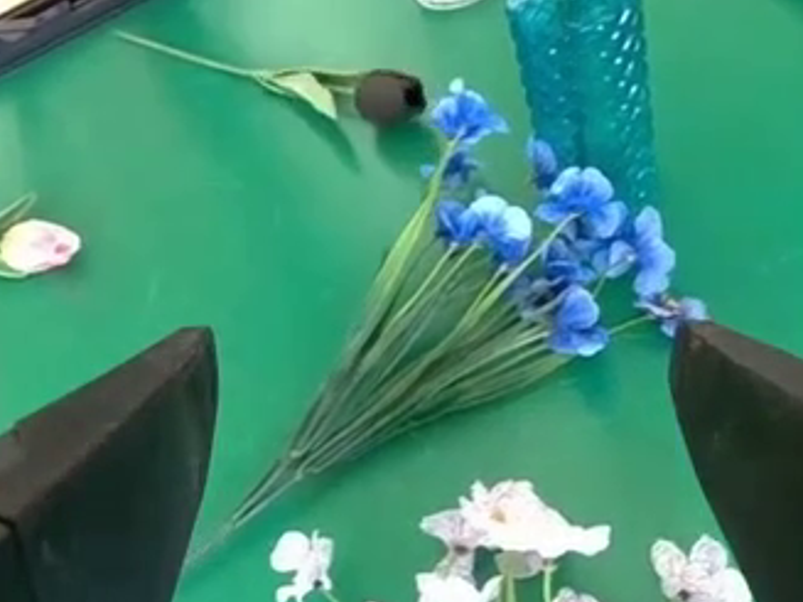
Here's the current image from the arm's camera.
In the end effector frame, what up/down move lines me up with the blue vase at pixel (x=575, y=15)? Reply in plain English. To line the gripper up with the blue vase at pixel (x=575, y=15) in its own frame, it must move 1.0 inches up.
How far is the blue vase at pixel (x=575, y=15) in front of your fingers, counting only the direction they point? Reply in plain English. The blue vase at pixel (x=575, y=15) lies ahead of the gripper tips, along the gripper axis, by 8.9 inches.
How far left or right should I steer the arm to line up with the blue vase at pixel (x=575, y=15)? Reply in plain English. The left-right offset of the blue vase at pixel (x=575, y=15) with respect to the end effector is 2.9 inches right.
